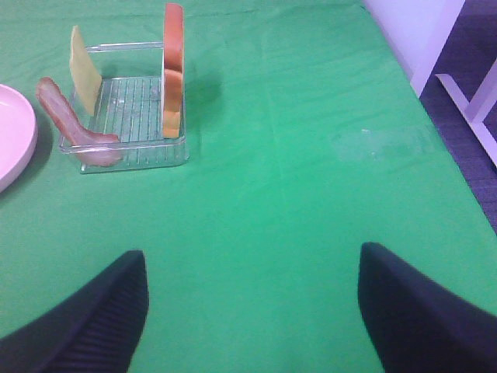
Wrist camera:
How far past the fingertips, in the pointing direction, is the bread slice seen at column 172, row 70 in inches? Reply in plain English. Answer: 12.4 in more.
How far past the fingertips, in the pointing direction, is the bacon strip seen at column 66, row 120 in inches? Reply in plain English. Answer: 12.3 in more.
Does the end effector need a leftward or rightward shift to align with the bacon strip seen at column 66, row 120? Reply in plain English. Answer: Left for the bacon strip seen at column 66, row 120.
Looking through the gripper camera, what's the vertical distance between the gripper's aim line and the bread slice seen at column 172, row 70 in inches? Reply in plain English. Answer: The bread slice seen at column 172, row 70 is 1.1 in up.
